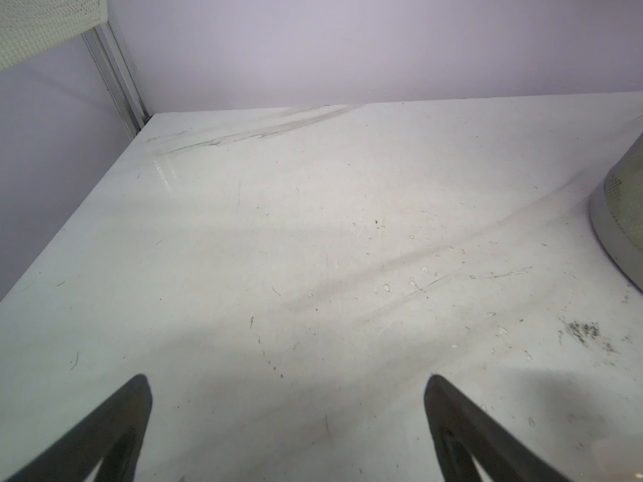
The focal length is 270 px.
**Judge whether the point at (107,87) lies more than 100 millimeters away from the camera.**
yes

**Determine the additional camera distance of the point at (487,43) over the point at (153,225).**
roughly 130 millimeters

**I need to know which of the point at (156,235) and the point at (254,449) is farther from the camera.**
the point at (156,235)

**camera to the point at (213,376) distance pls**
roughly 158 millimeters

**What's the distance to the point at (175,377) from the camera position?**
roughly 157 millimeters

